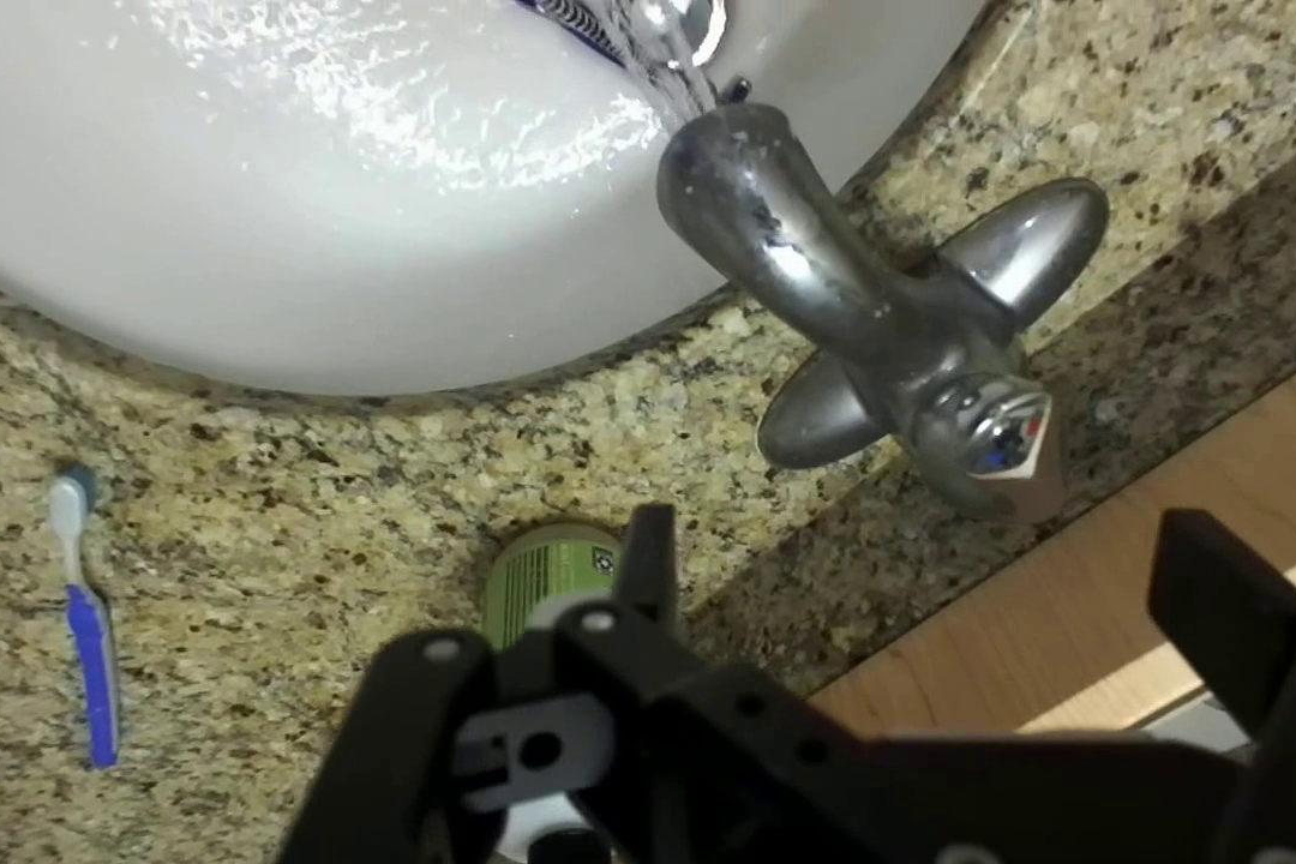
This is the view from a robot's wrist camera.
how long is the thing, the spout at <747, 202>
About 0.084 m.
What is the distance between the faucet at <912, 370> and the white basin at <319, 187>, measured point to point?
About 0.271 m.
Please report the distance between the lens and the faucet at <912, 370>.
About 0.279 m.
